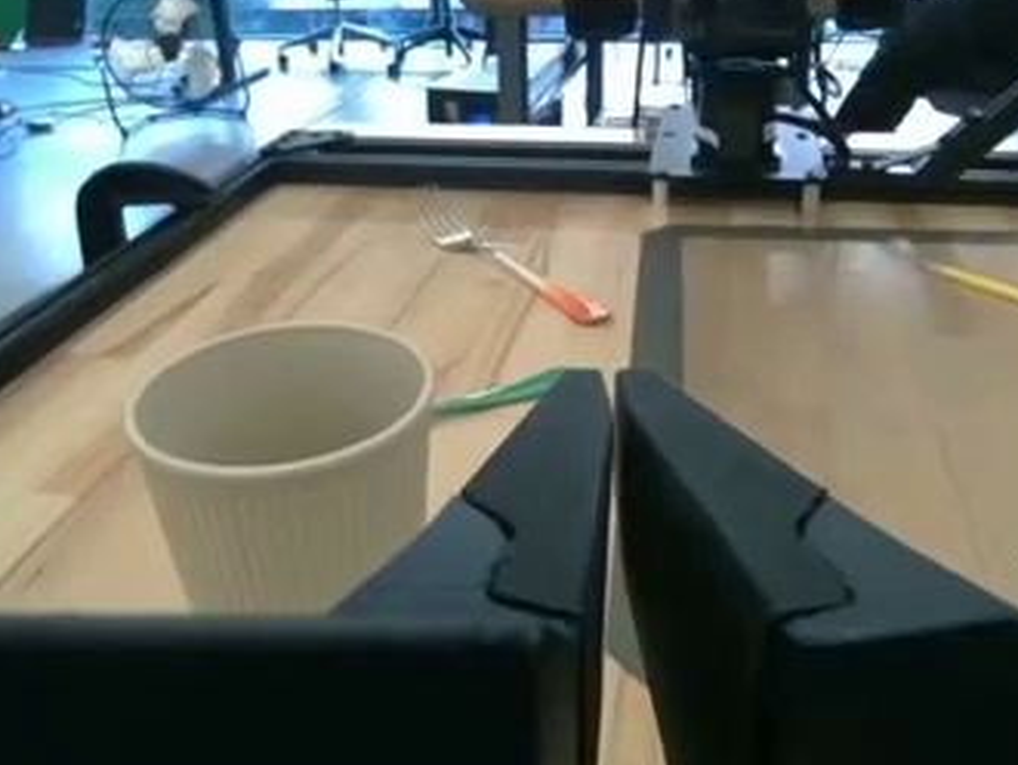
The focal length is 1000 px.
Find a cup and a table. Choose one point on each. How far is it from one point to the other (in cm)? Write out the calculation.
Cup: at (285, 492), depth ≈ 24.7 cm
Table: at (223, 516), depth ≈ 24.9 cm
Offset across the image ≈ 1.7 cm
Depth offset = 24.9 − 24.7 = 0.2 cm
Straight-line distance = √(offset across the image² + depth offset²) = √(1.7² + 0.2²) = 1.7 cm
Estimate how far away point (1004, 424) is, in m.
0.44
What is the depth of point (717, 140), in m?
0.73
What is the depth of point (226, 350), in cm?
30.4
